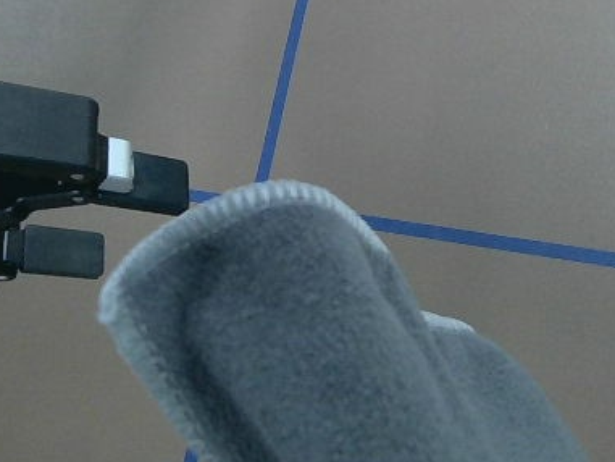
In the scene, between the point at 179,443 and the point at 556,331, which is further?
the point at 179,443

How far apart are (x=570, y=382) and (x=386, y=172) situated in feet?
0.618

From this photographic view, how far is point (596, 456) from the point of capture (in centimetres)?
47.5

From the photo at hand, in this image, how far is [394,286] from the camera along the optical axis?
183 mm

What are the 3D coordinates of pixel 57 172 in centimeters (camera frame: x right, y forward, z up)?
(-9.2, 27.3, 2.2)

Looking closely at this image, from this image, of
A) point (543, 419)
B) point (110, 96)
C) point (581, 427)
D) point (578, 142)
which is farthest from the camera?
point (110, 96)

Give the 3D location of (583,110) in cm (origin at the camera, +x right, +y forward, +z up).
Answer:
(19.7, 53.2, 8.6)

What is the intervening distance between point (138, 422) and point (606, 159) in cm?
38.0

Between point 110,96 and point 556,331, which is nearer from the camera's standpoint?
point 556,331

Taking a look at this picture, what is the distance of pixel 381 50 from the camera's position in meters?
0.582

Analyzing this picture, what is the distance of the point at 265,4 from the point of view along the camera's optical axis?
61.9cm

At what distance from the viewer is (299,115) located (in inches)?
23.00

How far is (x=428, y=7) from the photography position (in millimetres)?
582

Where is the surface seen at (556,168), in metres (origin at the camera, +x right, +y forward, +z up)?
(0.174, 0.526, 0.044)

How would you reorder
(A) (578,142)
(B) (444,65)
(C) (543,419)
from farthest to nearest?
(B) (444,65)
(A) (578,142)
(C) (543,419)

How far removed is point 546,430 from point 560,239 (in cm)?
32.8

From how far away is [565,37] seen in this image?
0.549 m

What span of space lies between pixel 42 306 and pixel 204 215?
1.536 ft

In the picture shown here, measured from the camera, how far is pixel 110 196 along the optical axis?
295 mm

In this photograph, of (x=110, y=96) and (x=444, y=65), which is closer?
(x=444, y=65)

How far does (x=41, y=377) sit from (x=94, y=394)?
0.158ft

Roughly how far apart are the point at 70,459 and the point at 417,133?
1.144ft

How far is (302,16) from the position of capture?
607 mm
